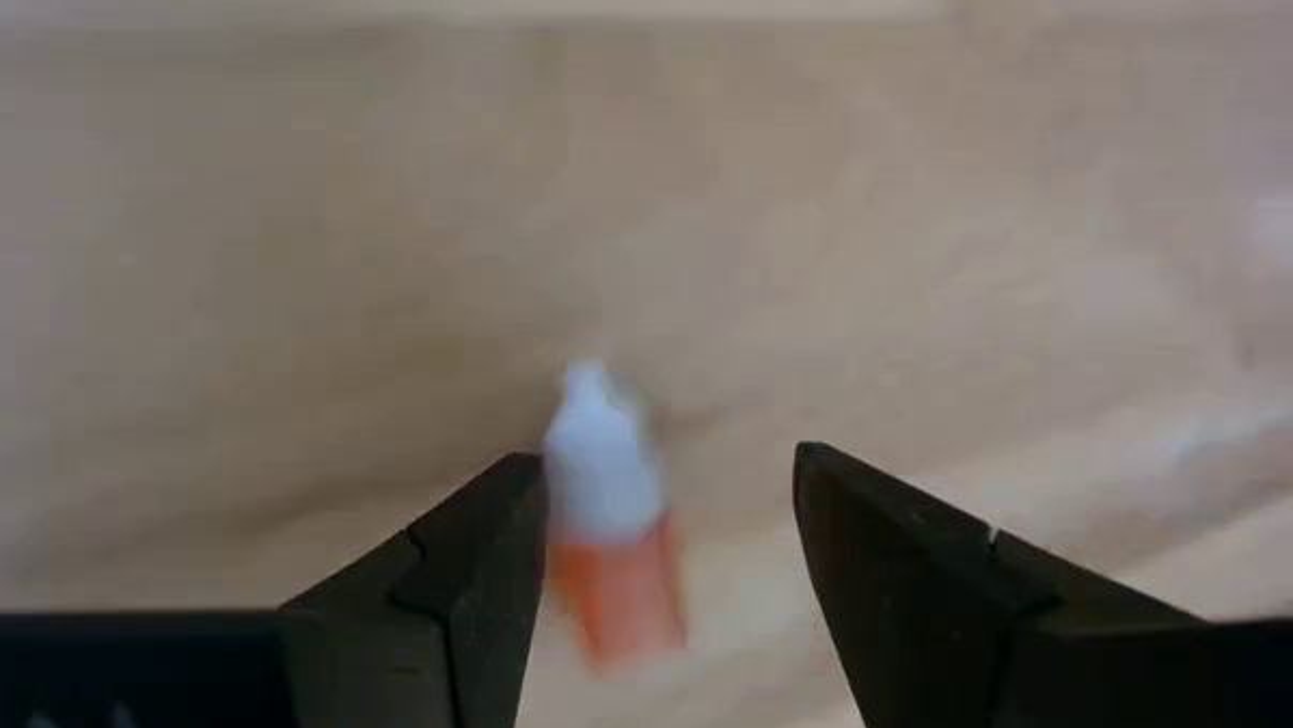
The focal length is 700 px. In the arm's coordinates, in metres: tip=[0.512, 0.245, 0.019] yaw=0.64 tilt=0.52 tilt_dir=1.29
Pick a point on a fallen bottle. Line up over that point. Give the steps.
Fallen bottle: at (607, 523)
Going straight down, the gripper lands at: (642, 455)
Error right in the image ≈ -0.006 m
Error up in the image ≈ -0.010 m
Image right, in the arm's axes = (cos(yaw), sin(yaw)) = (cos(0.64), sin(0.64)) = (0.802, 0.597)
Image up, in the arm's axes = (-sin(yaw), cos(yaw)) = (-0.597, 0.802)
Move = error right × image right + error up × image up = -0.006 × (0.802, 0.597) + (-0.010) × (-0.597, 0.802) = (0.001, -0.012) m
Target = tip + move = (0.512, 0.245) + (0.001, -0.012) = (0.513, 0.233) m
Length of the move = √(0.001² + (-0.012)²) = 0.012 m
Lined up before the move (within 0.02 m)? 0.012 < 0.02, so yes
